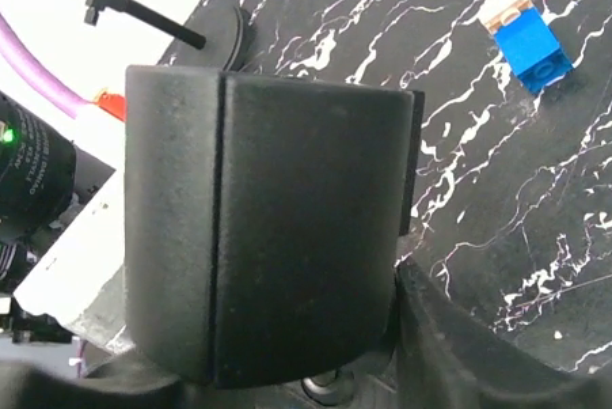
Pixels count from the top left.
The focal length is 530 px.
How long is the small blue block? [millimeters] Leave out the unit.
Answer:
49
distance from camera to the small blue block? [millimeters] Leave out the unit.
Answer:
344
